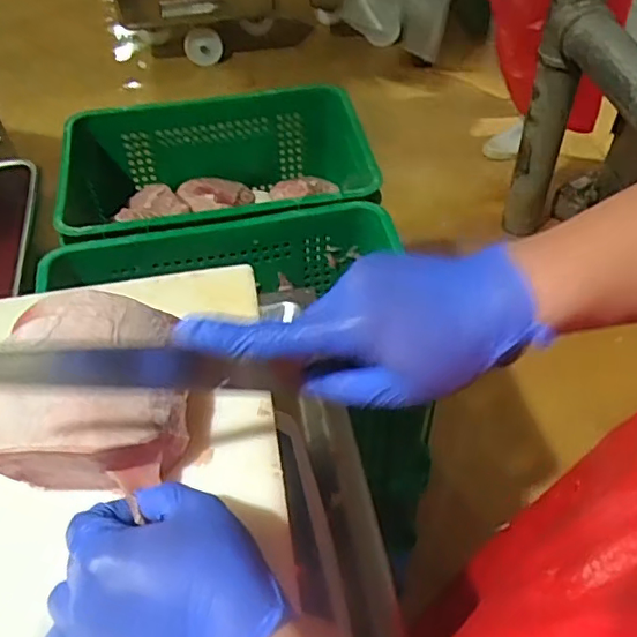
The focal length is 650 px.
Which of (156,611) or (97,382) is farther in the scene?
(97,382)

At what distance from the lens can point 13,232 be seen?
48.16 inches

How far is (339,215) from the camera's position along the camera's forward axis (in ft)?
3.32

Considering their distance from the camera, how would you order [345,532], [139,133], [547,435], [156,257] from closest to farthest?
[345,532] < [156,257] < [139,133] < [547,435]

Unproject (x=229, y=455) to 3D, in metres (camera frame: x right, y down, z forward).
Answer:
(-0.058, 0.089, 0.426)

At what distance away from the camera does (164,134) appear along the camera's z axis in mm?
1244

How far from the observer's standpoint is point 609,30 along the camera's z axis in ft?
4.98

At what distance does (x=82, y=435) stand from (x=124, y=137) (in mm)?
983

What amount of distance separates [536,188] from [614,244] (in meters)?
1.87

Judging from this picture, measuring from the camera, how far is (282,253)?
3.400 ft

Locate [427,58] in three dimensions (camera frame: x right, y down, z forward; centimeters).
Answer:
(43.3, -103.4, 259.0)

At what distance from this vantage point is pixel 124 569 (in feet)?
1.00

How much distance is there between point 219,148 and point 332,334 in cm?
104.5

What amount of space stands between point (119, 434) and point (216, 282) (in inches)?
7.29

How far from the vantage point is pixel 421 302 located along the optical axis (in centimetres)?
34.7

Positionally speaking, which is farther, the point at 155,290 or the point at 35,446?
the point at 155,290

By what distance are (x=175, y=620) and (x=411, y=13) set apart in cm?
252.8

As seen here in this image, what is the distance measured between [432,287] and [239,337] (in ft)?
0.35

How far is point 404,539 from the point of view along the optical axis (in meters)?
1.14

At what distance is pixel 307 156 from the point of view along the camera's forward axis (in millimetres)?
1345

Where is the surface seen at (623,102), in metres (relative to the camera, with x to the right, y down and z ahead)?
(0.688, -0.487, 1.468)

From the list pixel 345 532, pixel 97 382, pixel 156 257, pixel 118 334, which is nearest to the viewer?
pixel 97 382

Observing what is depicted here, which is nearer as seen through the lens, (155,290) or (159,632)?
(159,632)
